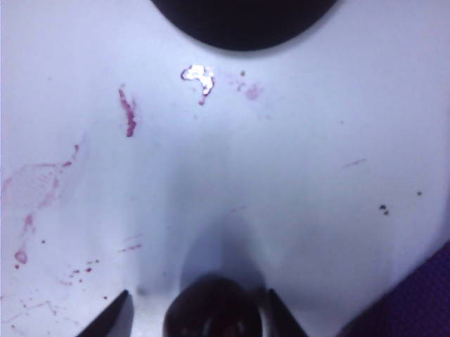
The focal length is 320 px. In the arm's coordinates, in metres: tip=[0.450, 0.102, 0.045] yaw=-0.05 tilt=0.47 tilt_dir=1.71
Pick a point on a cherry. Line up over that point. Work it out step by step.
Cherry: at (211, 309)
Where the gripper would land: (199, 291)
Error right in the image ≈ 0.005 m
Error up in the image ≈ -0.001 m
Image right, in the arm's axes = (cos(yaw), sin(yaw)) = (cos(-0.05), sin(-0.05)) = (0.999, -0.050)
Image up, in the arm's axes = (-sin(yaw), cos(yaw)) = (0.050, 0.999)
Move = error right × image right + error up × image up = 0.005 × (0.999, -0.050) + (-0.001) × (0.050, 0.999) = (0.005, -0.001) m
Goal = tip + move = (0.450, 0.102) + (0.005, -0.001) = (0.455, 0.101) m
Distance to move = √(0.005² + (-0.001)²) = 0.005 m
Already lined up (within 0.02 m)? 0.005 < 0.02, so yes
